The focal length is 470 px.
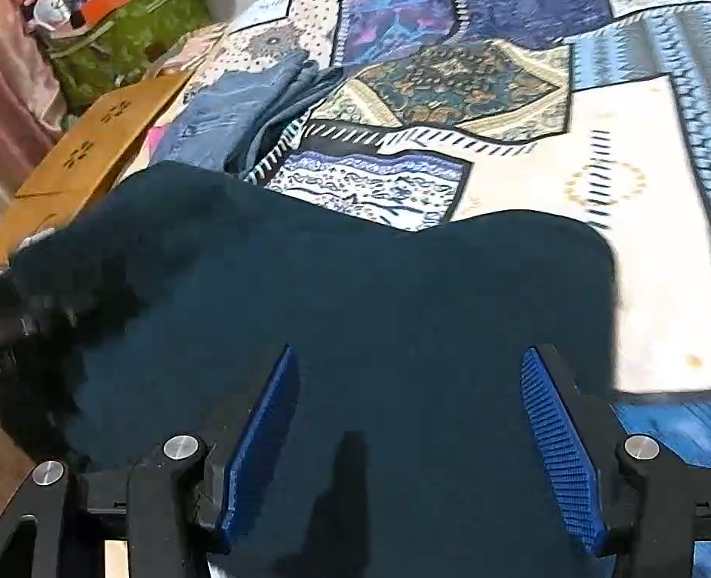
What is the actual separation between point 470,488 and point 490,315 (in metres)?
0.071

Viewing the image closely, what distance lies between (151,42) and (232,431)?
5.667ft

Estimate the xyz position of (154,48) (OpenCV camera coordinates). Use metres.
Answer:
(-0.619, -0.689, 1.196)

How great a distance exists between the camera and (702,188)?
0.224m

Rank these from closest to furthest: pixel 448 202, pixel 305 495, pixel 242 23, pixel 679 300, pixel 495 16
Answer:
pixel 305 495 → pixel 679 300 → pixel 448 202 → pixel 495 16 → pixel 242 23

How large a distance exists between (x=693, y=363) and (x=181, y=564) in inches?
8.07

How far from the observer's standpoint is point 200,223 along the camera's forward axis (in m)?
0.287

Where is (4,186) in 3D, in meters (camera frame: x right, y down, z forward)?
(-1.329, -0.331, 1.397)

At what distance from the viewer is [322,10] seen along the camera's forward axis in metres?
0.678

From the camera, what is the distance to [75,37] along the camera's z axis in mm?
1351

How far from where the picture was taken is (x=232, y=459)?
0.252 feet

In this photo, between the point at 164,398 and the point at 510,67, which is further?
the point at 510,67

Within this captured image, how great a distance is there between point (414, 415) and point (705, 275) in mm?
157

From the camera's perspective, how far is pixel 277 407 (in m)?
0.099

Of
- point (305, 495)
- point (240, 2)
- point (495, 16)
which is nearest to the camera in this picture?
point (305, 495)

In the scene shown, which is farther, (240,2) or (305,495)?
(240,2)

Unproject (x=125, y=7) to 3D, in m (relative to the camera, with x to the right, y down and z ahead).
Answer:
(-0.819, -0.919, 1.278)

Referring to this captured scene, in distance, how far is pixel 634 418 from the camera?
17.0 centimetres

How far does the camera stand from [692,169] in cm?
24.3

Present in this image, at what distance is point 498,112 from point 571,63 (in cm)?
11.2

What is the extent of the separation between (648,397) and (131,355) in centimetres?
24.3

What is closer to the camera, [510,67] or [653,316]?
[653,316]

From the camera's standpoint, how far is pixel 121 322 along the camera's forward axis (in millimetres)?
236
